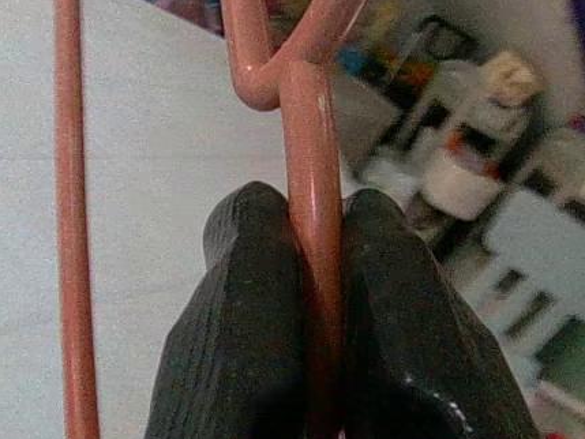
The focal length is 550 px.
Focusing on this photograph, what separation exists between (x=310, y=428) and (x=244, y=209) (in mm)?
31

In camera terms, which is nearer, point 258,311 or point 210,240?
point 258,311

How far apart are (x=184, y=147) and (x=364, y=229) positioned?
0.391m

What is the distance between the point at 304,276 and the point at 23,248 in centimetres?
22.9

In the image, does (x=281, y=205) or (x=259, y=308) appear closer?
(x=259, y=308)

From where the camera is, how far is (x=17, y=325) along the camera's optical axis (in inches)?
8.99

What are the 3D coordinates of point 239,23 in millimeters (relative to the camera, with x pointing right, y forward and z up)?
(-10, 101, 36)

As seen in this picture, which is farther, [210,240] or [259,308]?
[210,240]

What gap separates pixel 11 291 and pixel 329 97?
0.207m

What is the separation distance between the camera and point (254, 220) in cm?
7.8

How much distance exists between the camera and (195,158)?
17.52 inches

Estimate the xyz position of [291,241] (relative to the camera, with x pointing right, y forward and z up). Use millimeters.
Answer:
(0, 77, -3)

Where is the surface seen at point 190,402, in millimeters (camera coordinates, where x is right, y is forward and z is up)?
(-11, 59, -19)

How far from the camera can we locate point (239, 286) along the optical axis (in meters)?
0.066

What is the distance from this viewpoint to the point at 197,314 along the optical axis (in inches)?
2.62

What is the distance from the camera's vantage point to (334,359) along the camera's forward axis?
76mm

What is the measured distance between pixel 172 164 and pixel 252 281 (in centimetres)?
36.5

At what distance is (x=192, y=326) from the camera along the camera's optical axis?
2.57 inches

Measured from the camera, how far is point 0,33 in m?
0.458

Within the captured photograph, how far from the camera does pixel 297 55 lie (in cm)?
8.8
